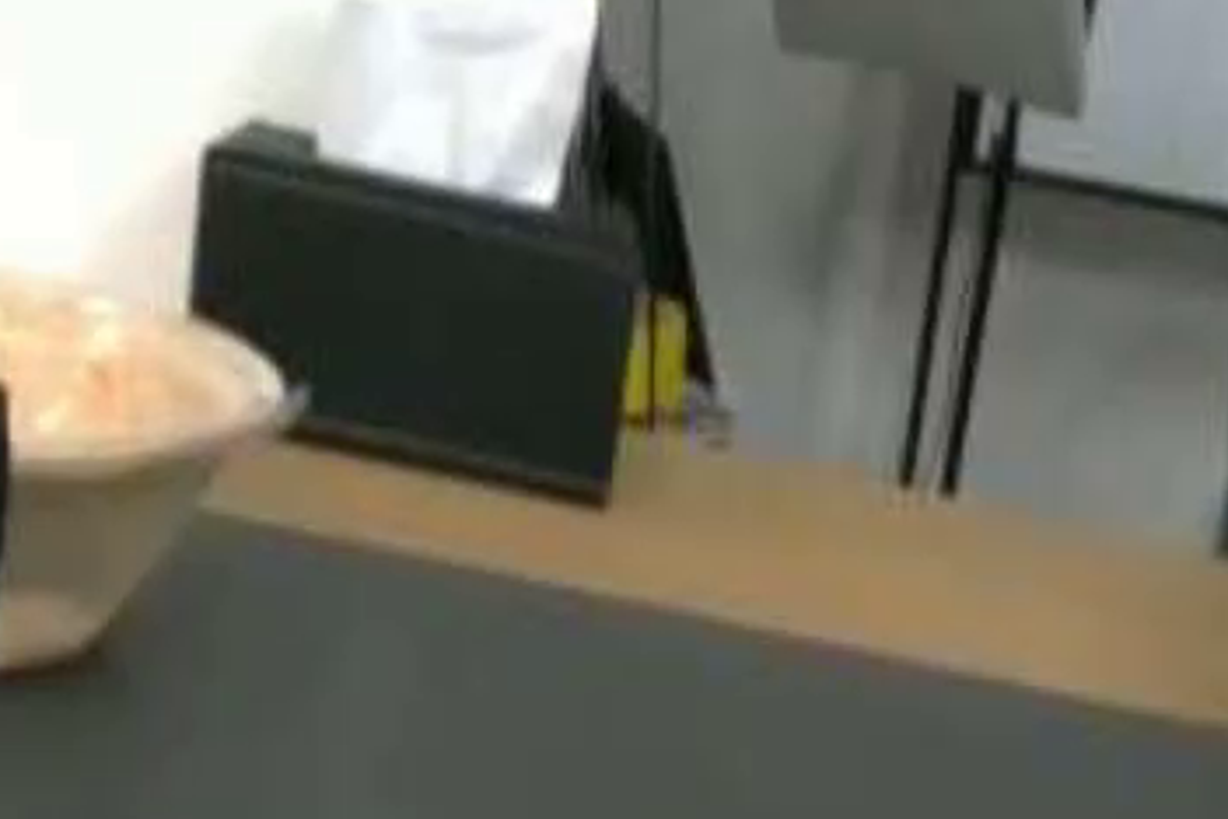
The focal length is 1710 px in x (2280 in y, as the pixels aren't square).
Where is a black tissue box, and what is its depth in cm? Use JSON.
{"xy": [453, 334], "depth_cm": 75.2}
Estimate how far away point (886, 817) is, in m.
0.53
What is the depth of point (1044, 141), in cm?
283.7
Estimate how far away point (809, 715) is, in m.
0.58
